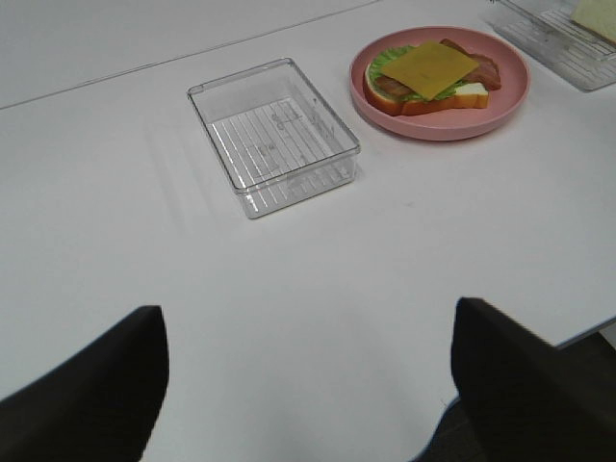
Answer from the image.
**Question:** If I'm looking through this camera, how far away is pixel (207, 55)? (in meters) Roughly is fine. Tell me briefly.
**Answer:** Approximately 0.69 m.

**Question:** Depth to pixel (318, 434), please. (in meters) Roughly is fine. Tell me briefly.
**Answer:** About 0.34 m from the camera.

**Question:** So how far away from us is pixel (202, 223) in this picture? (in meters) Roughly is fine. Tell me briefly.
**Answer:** Around 0.48 m.

